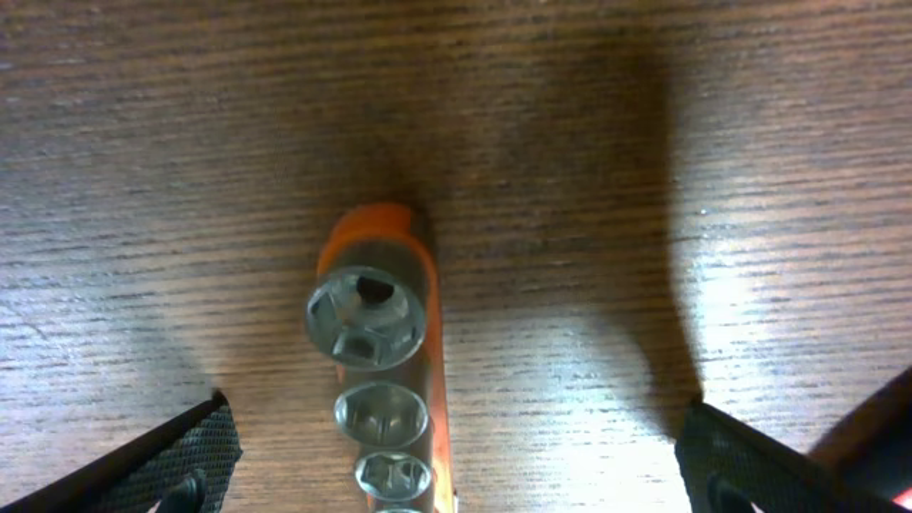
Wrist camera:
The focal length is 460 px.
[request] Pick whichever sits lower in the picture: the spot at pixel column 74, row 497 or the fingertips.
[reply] the spot at pixel column 74, row 497
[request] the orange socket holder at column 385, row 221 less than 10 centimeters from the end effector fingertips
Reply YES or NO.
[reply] YES
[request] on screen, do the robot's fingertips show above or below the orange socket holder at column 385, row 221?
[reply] below
